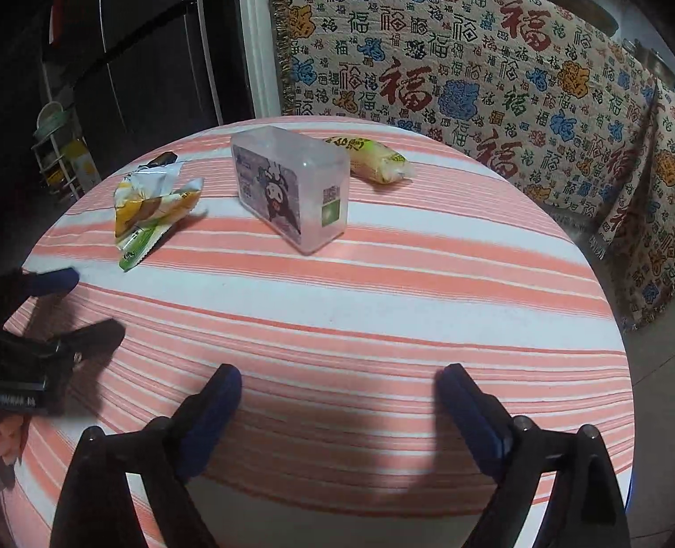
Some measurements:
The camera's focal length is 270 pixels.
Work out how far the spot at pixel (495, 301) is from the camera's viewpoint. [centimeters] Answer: 13.7 cm
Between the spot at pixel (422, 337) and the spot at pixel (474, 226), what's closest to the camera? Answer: the spot at pixel (422, 337)
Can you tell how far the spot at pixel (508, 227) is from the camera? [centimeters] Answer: 18.0 cm
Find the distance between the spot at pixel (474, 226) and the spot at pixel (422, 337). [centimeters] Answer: 10.4 cm
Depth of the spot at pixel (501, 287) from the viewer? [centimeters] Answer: 14.3 cm
